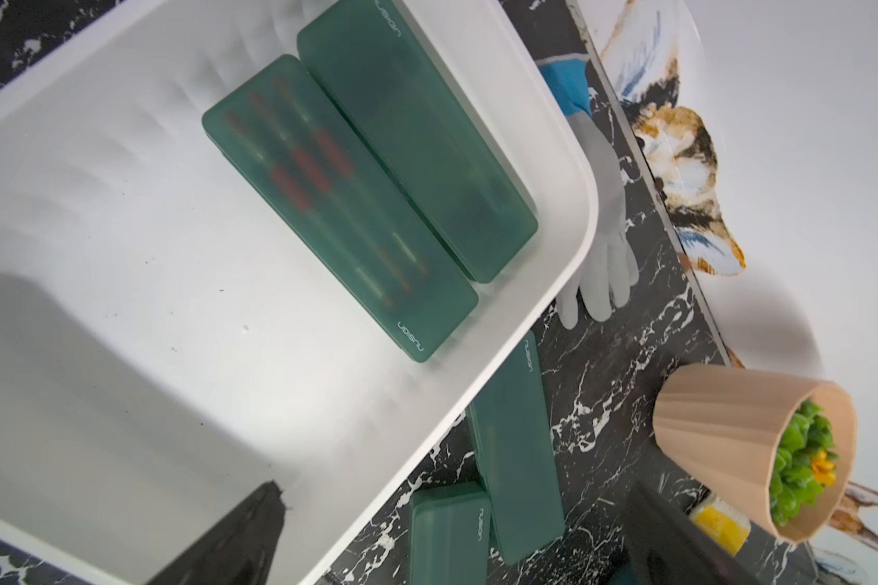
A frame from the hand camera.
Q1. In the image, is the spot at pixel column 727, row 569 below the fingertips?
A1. Yes.

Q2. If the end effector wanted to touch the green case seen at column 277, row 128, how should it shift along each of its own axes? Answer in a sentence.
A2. For the tool tip to get to the green case seen at column 277, row 128, move it 10.8 centimeters left, 8.0 centimeters up and 17.1 centimeters forward.

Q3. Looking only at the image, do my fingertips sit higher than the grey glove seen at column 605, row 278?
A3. No.

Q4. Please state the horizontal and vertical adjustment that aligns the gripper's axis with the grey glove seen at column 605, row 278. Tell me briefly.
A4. Move the gripper 14.0 centimeters right and 4.1 centimeters down.

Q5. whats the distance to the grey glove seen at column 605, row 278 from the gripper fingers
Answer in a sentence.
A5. The grey glove seen at column 605, row 278 lies roughly 28.1 centimeters from the fingertips.

